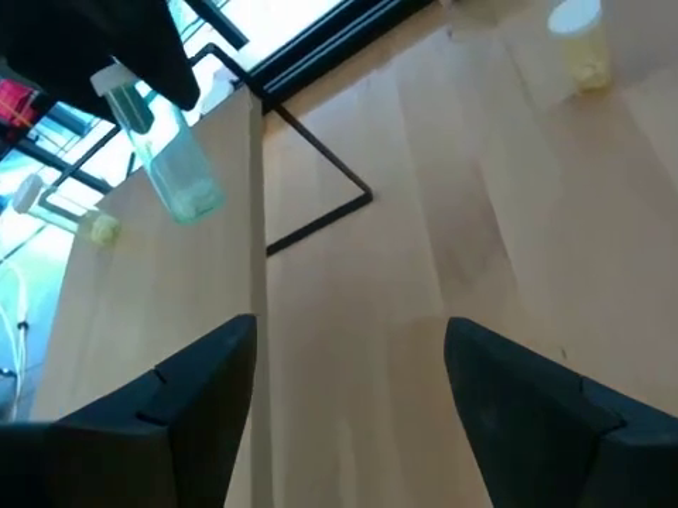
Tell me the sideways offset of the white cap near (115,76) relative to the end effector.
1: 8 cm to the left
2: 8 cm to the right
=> 1: 8 cm to the left
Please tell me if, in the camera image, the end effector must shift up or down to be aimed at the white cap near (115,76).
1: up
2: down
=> 1: up
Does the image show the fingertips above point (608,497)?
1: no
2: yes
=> 2: yes
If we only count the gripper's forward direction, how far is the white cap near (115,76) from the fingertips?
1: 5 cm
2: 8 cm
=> 2: 8 cm
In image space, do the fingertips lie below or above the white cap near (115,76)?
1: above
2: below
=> 2: below
